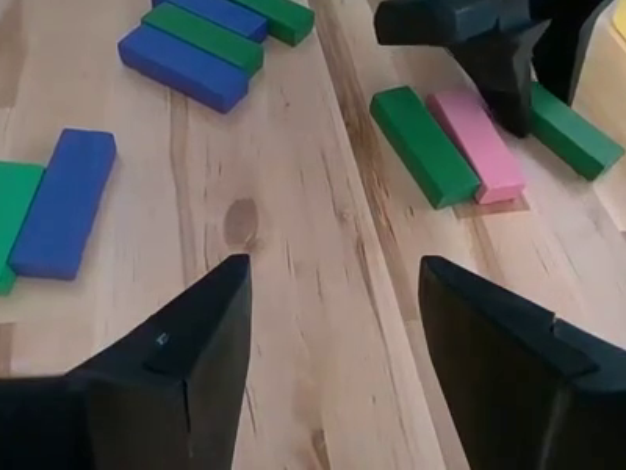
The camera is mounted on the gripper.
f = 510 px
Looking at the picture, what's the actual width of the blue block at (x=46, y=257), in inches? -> approximately 1.1 inches
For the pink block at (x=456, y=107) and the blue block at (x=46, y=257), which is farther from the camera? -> the pink block
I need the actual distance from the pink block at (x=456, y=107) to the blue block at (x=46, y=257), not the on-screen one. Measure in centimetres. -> approximately 22.3 centimetres
